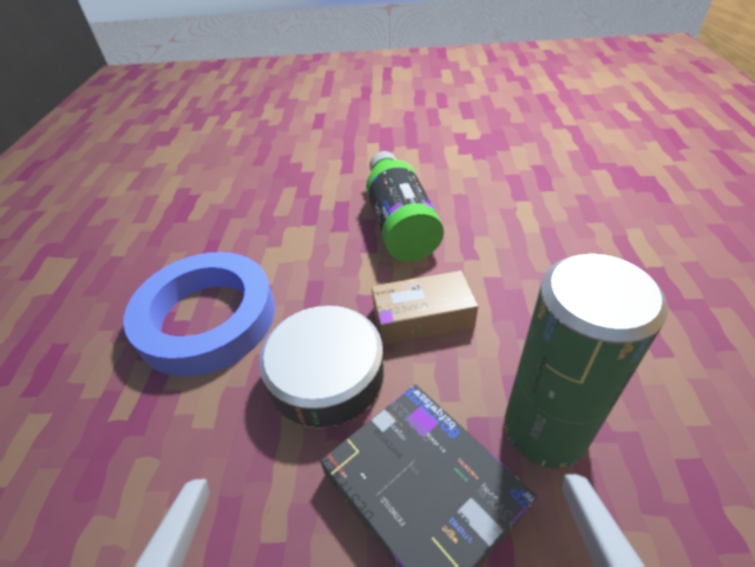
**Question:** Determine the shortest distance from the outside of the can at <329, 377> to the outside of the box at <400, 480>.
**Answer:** 1.5 cm.

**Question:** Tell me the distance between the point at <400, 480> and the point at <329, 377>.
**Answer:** 7.6 cm.

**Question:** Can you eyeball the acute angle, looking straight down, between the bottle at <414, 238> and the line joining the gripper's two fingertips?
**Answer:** 78 degrees.

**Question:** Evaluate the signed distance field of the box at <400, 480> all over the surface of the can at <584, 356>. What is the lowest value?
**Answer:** 2.0 cm.

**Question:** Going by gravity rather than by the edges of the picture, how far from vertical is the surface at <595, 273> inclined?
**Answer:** 90 degrees.

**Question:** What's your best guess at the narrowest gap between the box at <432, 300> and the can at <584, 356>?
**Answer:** 6.6 cm.

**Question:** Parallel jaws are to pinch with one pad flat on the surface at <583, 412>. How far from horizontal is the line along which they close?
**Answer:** 0 degrees.

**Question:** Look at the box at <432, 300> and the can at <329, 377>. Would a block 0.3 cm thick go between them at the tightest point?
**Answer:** Yes.

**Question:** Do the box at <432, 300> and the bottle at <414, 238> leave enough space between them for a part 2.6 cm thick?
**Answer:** Yes.

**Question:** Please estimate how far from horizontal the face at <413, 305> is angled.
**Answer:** 0 degrees.

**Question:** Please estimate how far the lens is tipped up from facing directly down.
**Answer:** 45 degrees.

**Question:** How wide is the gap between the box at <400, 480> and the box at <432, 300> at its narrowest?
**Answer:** 5.1 cm.

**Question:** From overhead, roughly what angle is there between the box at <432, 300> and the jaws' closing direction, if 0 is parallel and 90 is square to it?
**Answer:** 10 degrees.

